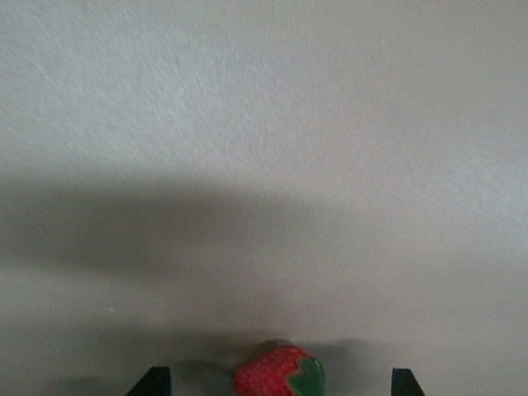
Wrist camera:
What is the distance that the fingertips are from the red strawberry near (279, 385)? 20 mm.
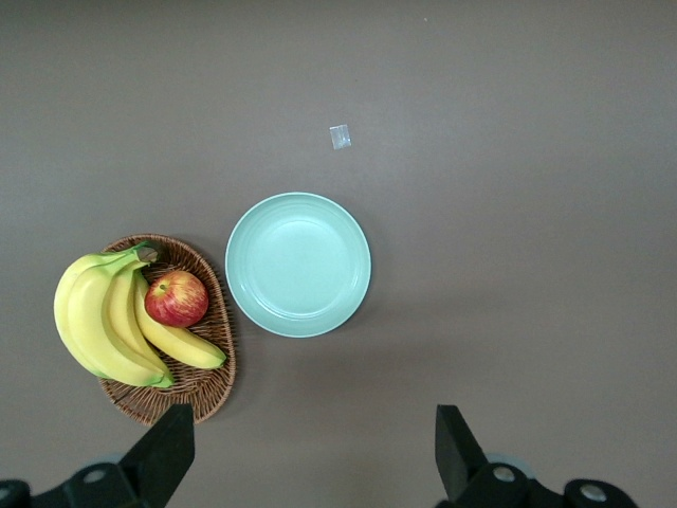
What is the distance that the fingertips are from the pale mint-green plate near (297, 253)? 413 mm.
